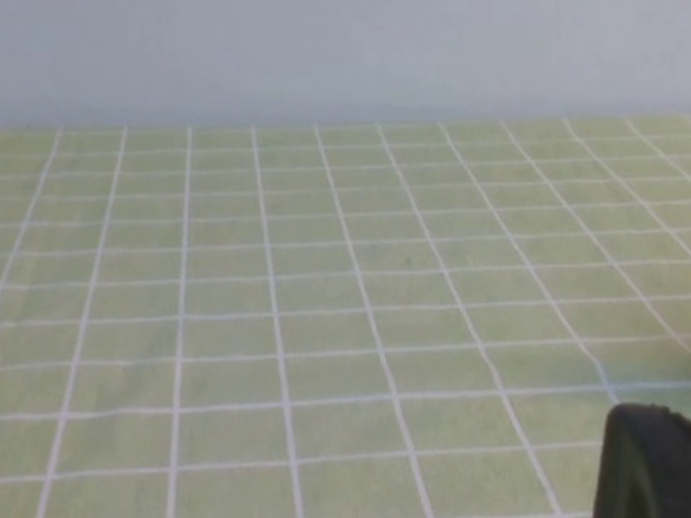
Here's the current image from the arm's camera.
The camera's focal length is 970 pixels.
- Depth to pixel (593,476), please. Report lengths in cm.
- 40.3 cm
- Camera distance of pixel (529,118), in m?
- 0.802 m
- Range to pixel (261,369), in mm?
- 470 mm
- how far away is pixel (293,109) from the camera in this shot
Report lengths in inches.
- 30.6 in
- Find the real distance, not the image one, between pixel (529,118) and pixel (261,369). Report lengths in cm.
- 41.7 cm
